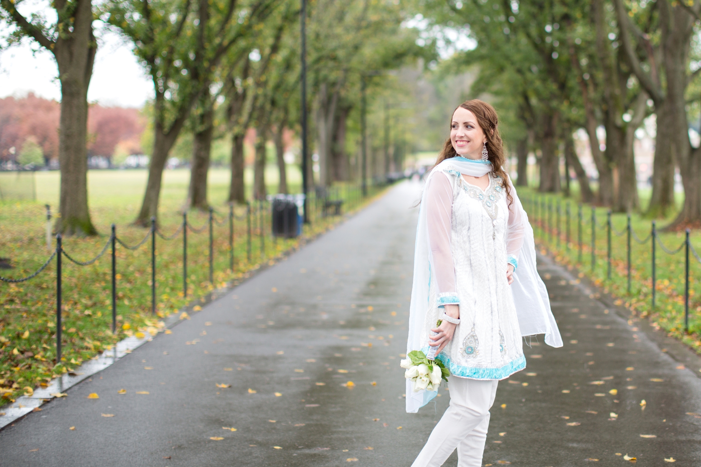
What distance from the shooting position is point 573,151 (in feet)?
110

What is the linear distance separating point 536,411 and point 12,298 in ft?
20.4

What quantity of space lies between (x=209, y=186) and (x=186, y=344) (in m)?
46.5

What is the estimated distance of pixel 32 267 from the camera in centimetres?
1098

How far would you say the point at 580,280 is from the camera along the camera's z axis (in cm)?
1220

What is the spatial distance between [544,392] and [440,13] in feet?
94.1

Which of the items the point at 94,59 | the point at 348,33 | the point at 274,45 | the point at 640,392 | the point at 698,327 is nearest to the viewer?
the point at 640,392

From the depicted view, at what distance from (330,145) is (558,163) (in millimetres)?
16774

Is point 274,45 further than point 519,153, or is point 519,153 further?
point 519,153

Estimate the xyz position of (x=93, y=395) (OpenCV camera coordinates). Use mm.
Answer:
(-1944, 1224, 5707)

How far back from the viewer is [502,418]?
5.30 metres

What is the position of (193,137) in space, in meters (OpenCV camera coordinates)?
(-5.29, -3.23, 25.47)

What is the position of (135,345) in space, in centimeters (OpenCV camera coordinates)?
(-214, 111, 748)

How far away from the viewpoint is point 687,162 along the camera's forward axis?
17.3 meters

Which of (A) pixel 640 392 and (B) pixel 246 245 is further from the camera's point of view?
(B) pixel 246 245

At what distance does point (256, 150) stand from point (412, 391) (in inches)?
1133

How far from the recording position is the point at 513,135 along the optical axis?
48.9 metres

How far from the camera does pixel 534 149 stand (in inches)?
1799

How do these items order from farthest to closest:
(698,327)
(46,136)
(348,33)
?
(46,136), (348,33), (698,327)

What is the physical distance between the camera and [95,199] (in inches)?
1340

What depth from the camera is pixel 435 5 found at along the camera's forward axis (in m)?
32.3

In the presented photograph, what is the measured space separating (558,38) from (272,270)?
16.2 m

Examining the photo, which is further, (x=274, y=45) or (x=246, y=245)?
(x=274, y=45)
